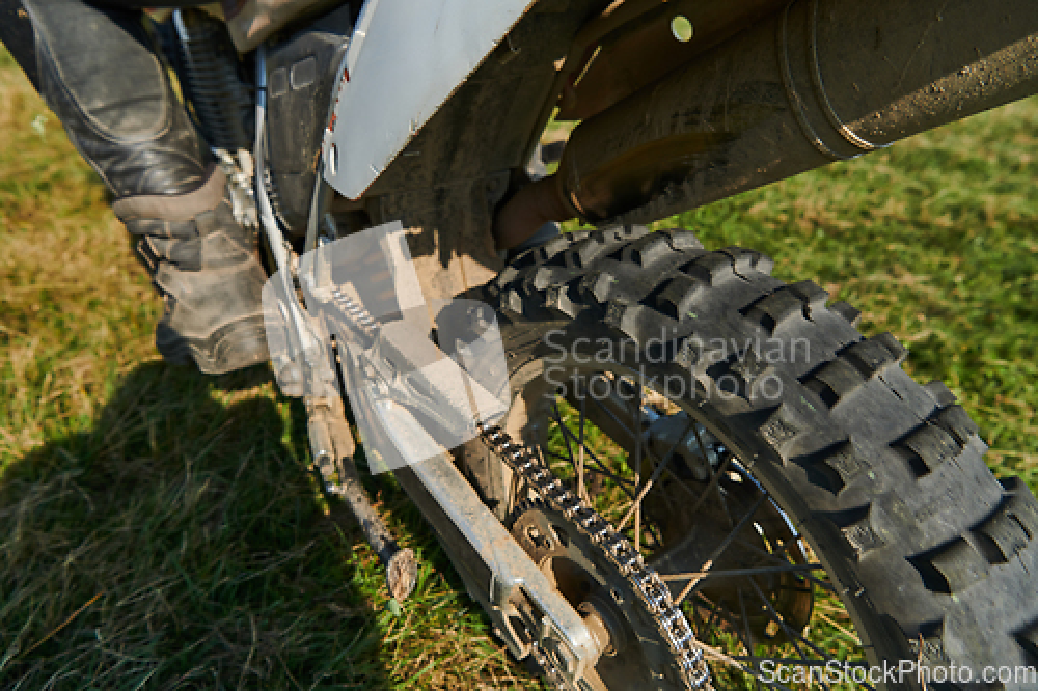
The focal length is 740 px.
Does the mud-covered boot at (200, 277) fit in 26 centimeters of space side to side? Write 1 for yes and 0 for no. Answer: 1
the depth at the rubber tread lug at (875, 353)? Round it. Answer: 40 centimeters
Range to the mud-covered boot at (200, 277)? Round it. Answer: 77 centimeters
